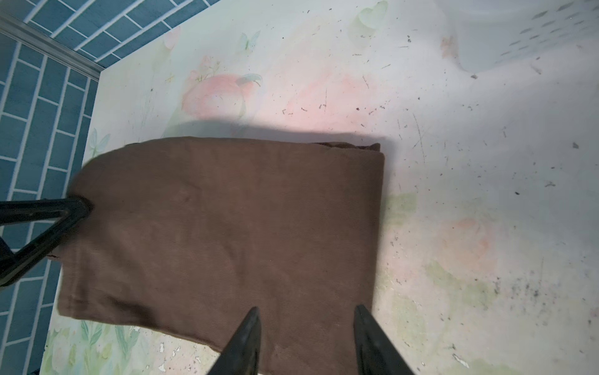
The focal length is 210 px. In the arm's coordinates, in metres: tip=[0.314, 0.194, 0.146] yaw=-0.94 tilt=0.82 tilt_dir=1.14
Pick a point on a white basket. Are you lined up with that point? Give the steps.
White basket: pixel (504, 30)
Spot straight below the gripper: (360, 280)
Gap right in the picture ≈ 0.139 m
Gap up in the picture ≈ 0.208 m
Picture right, in the arm's axes = (cos(yaw), sin(yaw)) = (cos(-0.94), sin(-0.94)) = (0.590, -0.808)
Picture up, in the arm's axes = (-sin(yaw), cos(yaw)) = (0.808, 0.590)
Move = gap right * picture right + gap up * picture up = 0.139 * (0.590, -0.808) + 0.208 * (0.808, 0.590) = (0.250, 0.010) m
New position = tip + move = (0.314, 0.194) + (0.250, 0.010) = (0.564, 0.204) m
Length of the move = sqrt(0.250^2 + 0.010^2) = 0.250 m
Lined up (within 0.02 m)? 0.250 >= 0.02, so no
